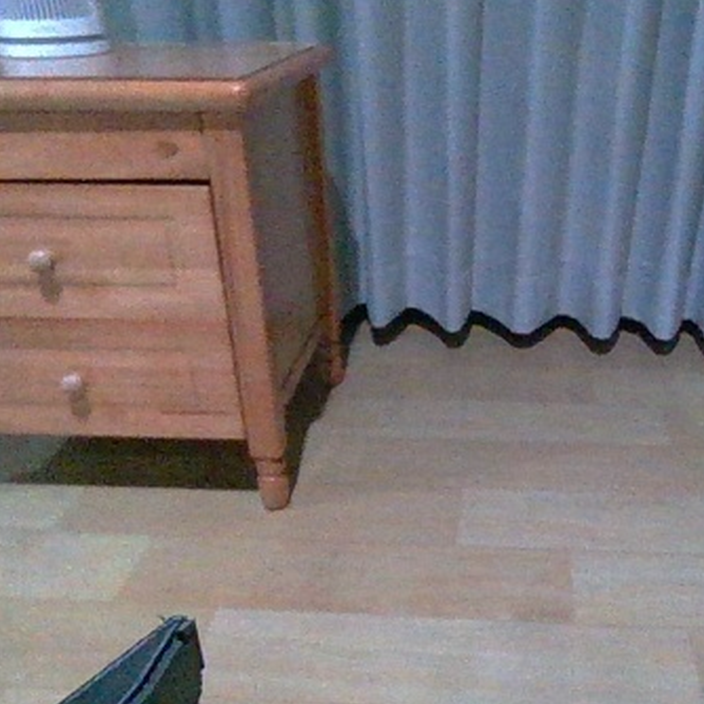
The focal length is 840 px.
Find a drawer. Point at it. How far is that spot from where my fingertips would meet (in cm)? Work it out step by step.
Where the fingertips would meet: at (534, 649), depth ~ 10.0 cm
Drawer: at (123, 251), depth ~ 86.3 cm
Ahead = object depth - fingertip depth = 86.3 - 10.0 = 76.3 cm
Right of the fingertips ~ -36.4 cm
Down from the fingertips ~ -23.9 cm
Total distance = sqrt(ahead**2 + right**2 + down**2) = sqrt(76.3**2 + (-36.4)**2 + (-23.9)**2) = 87.9 cm
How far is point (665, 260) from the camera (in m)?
1.370
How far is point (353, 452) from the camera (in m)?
1.169
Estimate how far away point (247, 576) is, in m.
0.958
